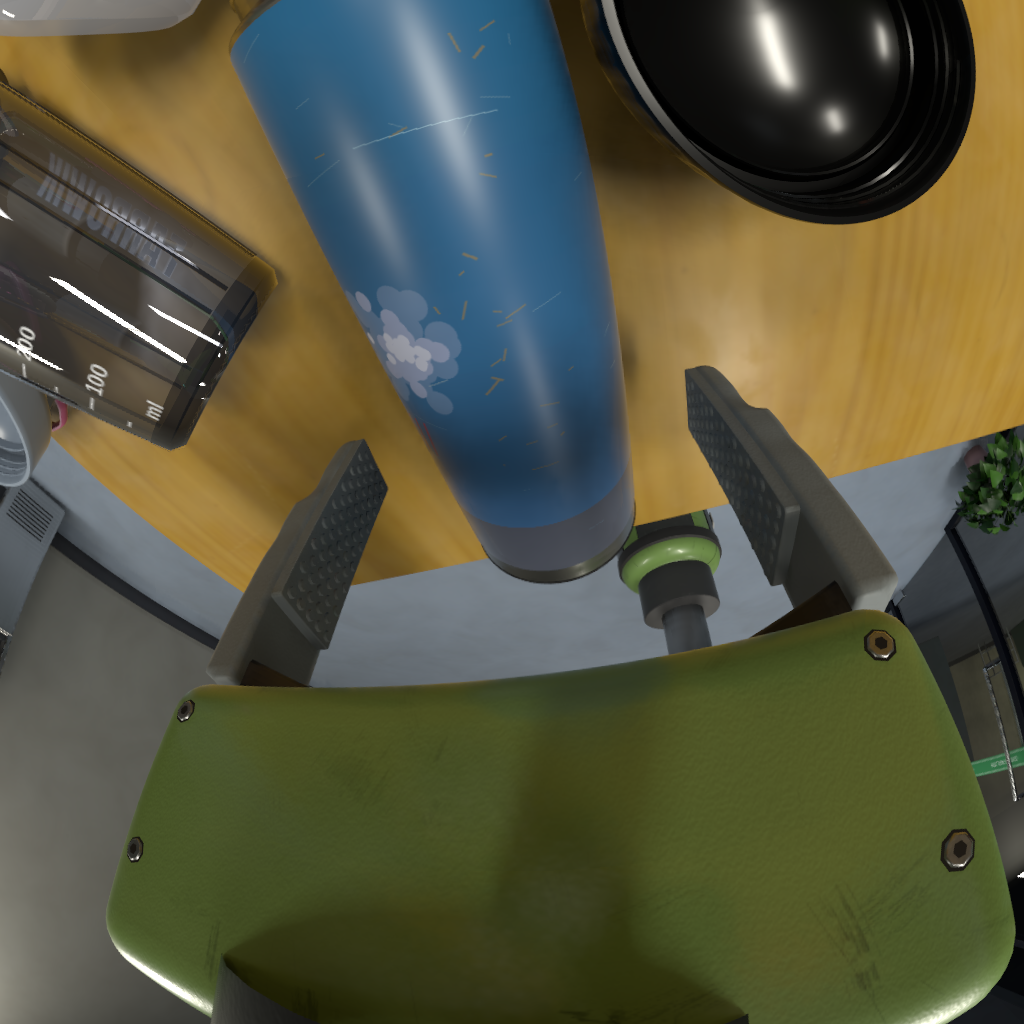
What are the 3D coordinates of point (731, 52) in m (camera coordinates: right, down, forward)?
(0.057, -0.120, 0.066)

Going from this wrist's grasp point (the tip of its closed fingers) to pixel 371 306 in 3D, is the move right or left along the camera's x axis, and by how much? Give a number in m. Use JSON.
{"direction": "left", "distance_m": 0.035}

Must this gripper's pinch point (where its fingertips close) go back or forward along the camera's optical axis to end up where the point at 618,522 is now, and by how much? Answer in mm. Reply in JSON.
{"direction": "forward", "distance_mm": 19}

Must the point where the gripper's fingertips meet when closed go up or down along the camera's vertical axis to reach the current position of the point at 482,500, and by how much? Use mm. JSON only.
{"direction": "down", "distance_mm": 22}

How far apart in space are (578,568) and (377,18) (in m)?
0.170

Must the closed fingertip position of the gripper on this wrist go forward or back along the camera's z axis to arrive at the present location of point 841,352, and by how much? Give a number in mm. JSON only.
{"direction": "forward", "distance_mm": 19}

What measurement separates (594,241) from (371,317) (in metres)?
0.053

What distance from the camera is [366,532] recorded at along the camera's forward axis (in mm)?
138

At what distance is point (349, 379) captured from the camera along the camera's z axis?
6.93 inches

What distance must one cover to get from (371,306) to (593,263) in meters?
0.051

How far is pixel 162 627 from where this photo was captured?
204.8cm

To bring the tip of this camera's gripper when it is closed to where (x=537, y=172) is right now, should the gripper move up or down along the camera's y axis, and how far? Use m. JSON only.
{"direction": "up", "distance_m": 0.037}

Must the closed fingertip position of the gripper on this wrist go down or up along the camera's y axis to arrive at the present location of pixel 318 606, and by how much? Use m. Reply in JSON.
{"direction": "down", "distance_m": 0.049}

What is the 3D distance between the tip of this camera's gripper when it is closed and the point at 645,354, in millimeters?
68

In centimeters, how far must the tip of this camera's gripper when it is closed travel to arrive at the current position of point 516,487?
2.3

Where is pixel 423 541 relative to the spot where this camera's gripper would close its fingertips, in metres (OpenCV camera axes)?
(-0.057, 0.044, 0.127)

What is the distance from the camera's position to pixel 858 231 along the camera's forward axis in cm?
11.7

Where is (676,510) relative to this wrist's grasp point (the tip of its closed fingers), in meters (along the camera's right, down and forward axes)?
(0.091, 0.025, 0.110)

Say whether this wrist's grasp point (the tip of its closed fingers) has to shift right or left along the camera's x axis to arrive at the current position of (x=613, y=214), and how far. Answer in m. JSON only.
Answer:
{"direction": "right", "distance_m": 0.029}

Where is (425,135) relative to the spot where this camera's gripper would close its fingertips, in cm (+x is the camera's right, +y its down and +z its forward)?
(-1.9, -3.7, -8.7)
